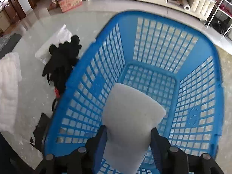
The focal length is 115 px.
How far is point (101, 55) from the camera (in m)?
0.146
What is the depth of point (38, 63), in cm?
27.2
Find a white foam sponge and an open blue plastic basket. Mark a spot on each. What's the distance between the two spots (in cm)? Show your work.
White foam sponge: at (130, 116), depth ~ 10.5 cm
Open blue plastic basket: at (163, 50), depth ~ 20.4 cm
Offset in the image plane ~ 13.1 cm
Depth offset = 20.4 - 10.5 = 9.9 cm
Total distance = sqrt(offset in the image plane**2 + depth offset**2) = sqrt(13.1**2 + 9.9**2) = 16.4 cm
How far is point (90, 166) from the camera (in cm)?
6.2
